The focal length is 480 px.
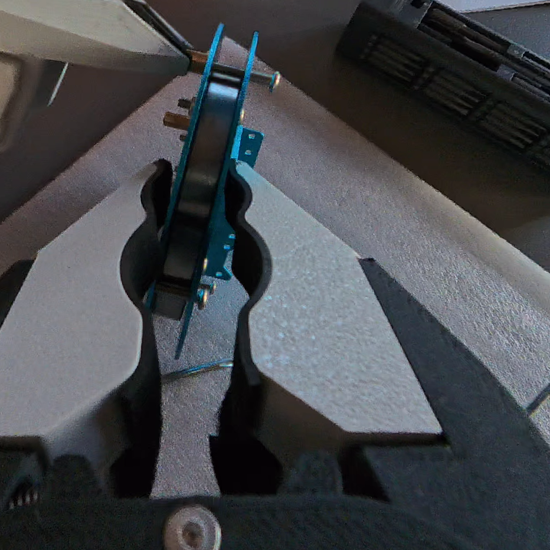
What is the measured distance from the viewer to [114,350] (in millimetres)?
75

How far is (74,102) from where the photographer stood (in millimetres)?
237

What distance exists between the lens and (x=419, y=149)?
28.5 centimetres

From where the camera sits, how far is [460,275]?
26.5 centimetres

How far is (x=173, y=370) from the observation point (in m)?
0.215

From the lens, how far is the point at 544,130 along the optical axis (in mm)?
275

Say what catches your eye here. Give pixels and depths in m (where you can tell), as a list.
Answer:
- black slotted case (492, 92): 0.267 m
- bolt (259, 75)
- white foam sheet (461, 282): 0.264 m
- blue wheel (215, 68): 0.127 m
- small dark screw (541, 396): 0.253 m

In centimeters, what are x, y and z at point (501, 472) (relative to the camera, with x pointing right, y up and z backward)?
(2.7, -2.3, -6.9)

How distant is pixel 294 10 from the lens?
29.3 centimetres

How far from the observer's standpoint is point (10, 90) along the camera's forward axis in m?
0.120
